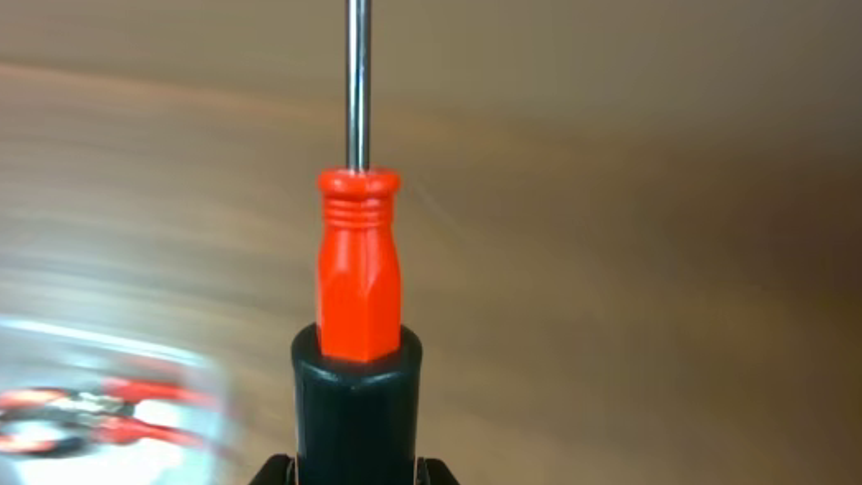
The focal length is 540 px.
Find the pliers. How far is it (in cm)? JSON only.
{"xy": [33, 421], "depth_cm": 44.0}
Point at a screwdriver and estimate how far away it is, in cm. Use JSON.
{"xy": [355, 352], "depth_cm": 7.6}
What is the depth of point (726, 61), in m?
0.411
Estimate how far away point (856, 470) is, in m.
0.377
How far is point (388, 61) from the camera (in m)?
0.489
